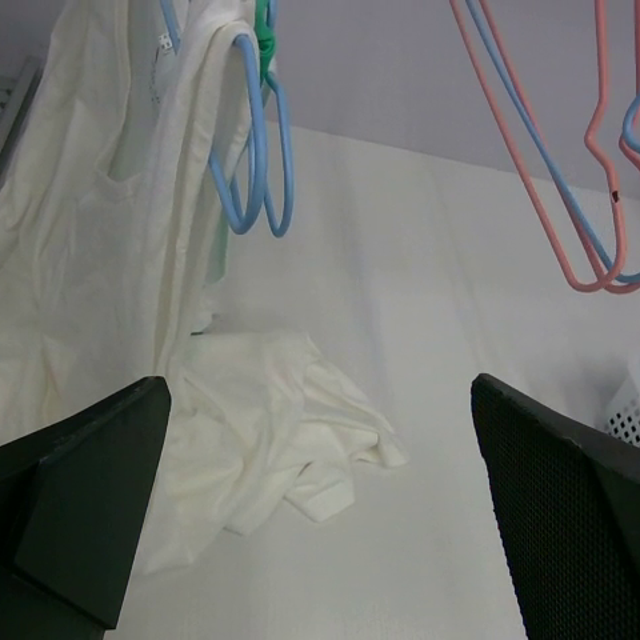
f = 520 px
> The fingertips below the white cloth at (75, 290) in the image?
yes
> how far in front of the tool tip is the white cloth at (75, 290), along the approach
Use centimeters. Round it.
16
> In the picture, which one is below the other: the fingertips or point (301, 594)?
point (301, 594)
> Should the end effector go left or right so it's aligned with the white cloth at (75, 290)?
left
